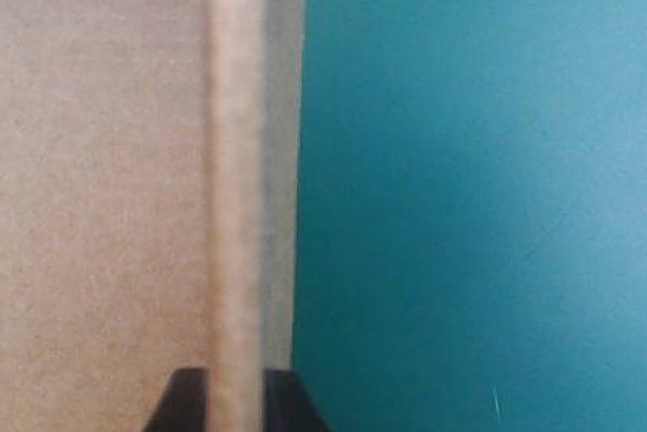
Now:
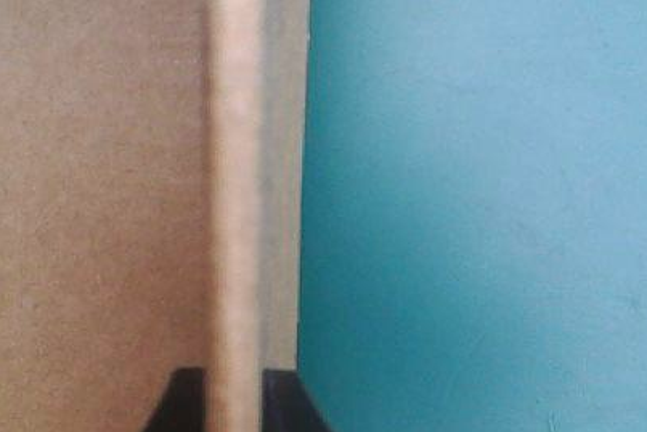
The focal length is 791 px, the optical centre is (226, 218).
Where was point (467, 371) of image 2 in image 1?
[435, 354]
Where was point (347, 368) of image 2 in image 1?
[353, 346]
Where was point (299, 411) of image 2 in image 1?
on the gripper
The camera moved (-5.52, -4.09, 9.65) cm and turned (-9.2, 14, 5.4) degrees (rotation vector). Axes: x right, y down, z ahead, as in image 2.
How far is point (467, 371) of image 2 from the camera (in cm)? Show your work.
In image 1: (435, 354)
Lens distortion: small
Corrected for the turn = (435, 354) rotated by (9.2, -14, -5.4) degrees = (241, 212)
Disparity in x = 241 - 467 = -226 px
Pixels from centre = 241 - 226 = 15 px
Depth = (focal length * move right - pixels from centre * move ahead) / disparity = (791 * (-5.52) - 15 * 9.65) / (-226) = (-4366.32 - 144.75) / (-226) = -4511.07 / (-226) = 20.0 cm
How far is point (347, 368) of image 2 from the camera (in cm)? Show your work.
In image 1: (353, 346)
Lens distortion: small
Corrected for the turn = (353, 346) rotated by (9.2, -14, -5.4) degrees = (163, 214)
Disparity in x = 163 - 347 = -184 px
Pixels from centre = 163 - 226 = -63 px
Depth = (focal length * move right - pixels from centre * move ahead) / disparity = (791 * (-5.52) - (-63) * 9.65) / (-184) = (-4366.32 - (-607.95)) / (-184) = -3758.37 / (-184) = 20.4 cm
